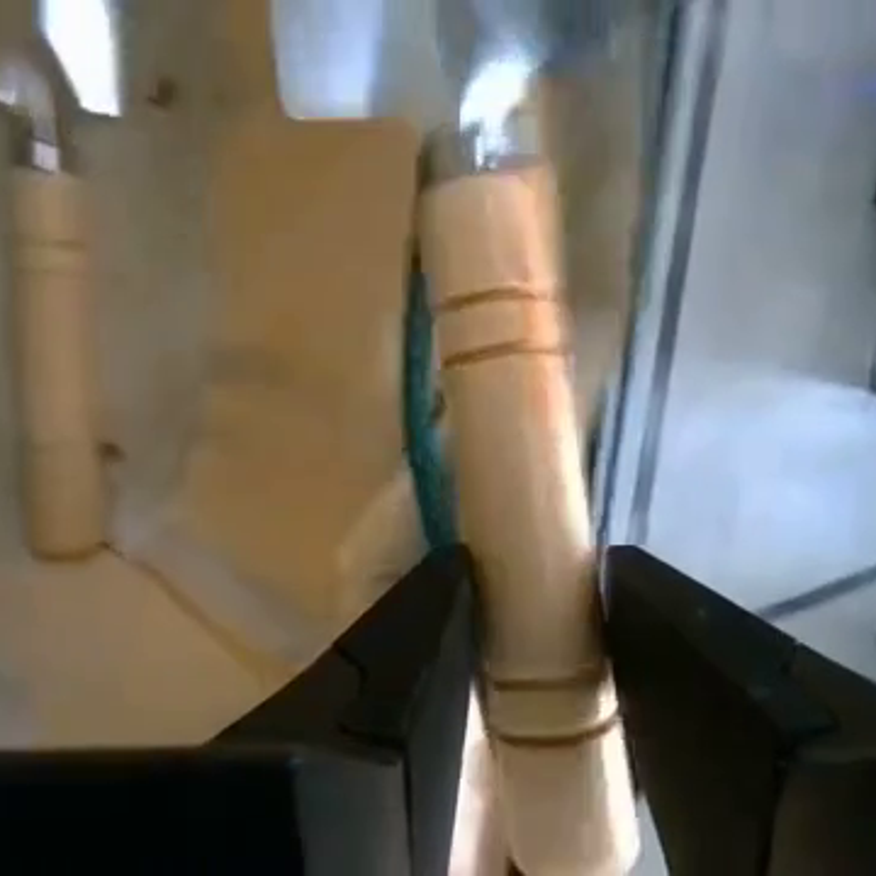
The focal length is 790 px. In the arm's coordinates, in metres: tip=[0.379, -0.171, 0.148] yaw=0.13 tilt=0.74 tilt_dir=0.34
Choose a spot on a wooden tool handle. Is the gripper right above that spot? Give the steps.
Wooden tool handle: pixel (512, 463)
Spot straight below the gripper: (160, 420)
Gap right in the picture ≈ -0.011 m, after correcting for the viewing angle (in raw pixels, the point is right of the landing spot)
Gap up in the picture ≈ 0.018 m, after correcting for the viewing angle (in raw pixels, the point is below the landing spot)
Picture right, in the arm's axes = (cos(yaw), sin(yaw)) = (cos(0.13), sin(0.13)) = (0.992, 0.130)
Picture up, in the arm's axes = (-sin(yaw), cos(yaw)) = (-0.130, 0.992)
Move = gap right × picture right + gap up × picture up = -0.011 × (0.992, 0.130) + 0.018 × (-0.130, 0.992) = (-0.013, 0.016) m
Goal = tip + move = (0.379, -0.171) + (-0.013, 0.016) = (0.366, -0.155) m
Length of the move = √((-0.013)² + 0.016²) = 0.021 m
Lined up (within 0.02 m)? 0.021 ≥ 0.02, so no
